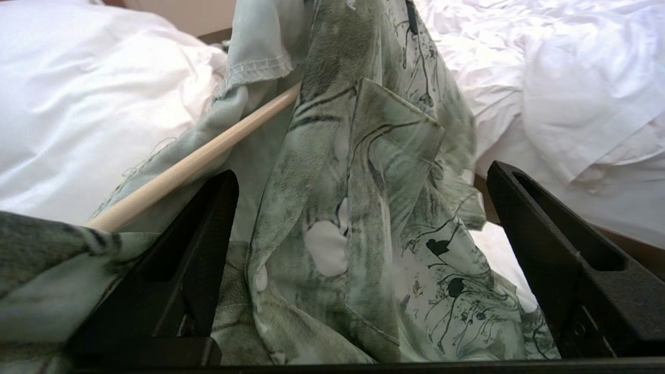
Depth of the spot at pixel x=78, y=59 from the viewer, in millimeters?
Along the camera's viewing axis, the spot at pixel x=78, y=59 is 699 mm out.
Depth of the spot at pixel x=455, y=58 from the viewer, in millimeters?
Along the camera's viewing axis, the spot at pixel x=455, y=58 is 1037 mm out.
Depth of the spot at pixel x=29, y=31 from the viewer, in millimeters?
Along the camera's viewing axis, the spot at pixel x=29, y=31 is 688 mm out.
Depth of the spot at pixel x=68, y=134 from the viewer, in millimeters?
Along the camera's viewing axis, the spot at pixel x=68, y=134 is 625 mm out.
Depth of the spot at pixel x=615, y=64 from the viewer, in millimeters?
Along the camera's viewing axis, the spot at pixel x=615, y=64 is 731 mm out.
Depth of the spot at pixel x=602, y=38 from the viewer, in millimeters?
Along the camera's viewing axis, the spot at pixel x=602, y=38 is 795 mm out.
